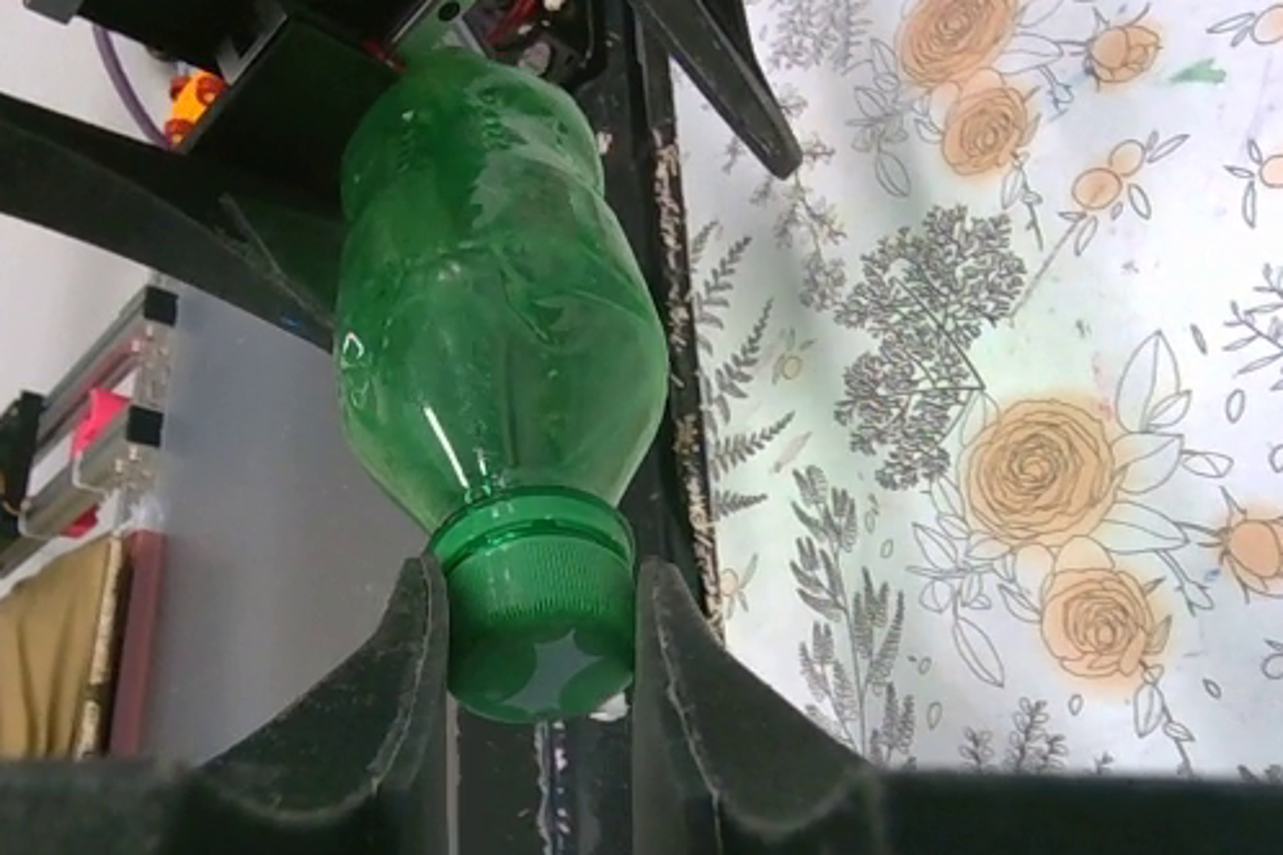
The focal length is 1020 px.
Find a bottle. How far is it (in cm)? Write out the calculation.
Location: (499, 329)
Opposite edges: (342, 387), (664, 387)
Size in the image = 664 - 342 = 322 px
Physical size ≈ 5.6 cm
Distance = focal length · physical size / size in the image = 1020 · 5.6 / 322 = 17.7 cm
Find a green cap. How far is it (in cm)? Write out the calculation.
Location: (540, 561)
Opposite edges: (525, 493), (554, 718)
Size in the image = √((554 - 525)² + (718 - 493)²) = 227 px
Physical size ≈ 3.3 cm
Distance = focal length · physical size / size in the image = 1020 · 3.3 / 227 = 14.8 cm
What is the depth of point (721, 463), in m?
0.344
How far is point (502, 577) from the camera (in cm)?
13.7
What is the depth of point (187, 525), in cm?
69.5
